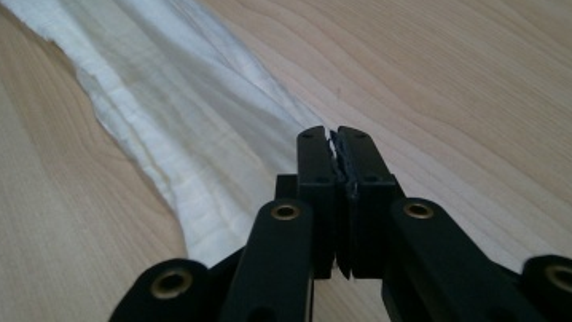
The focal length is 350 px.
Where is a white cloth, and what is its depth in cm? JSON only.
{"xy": [196, 110], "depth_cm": 18.1}
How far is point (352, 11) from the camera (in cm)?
22.3
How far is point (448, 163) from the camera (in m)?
0.161
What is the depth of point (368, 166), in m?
0.080
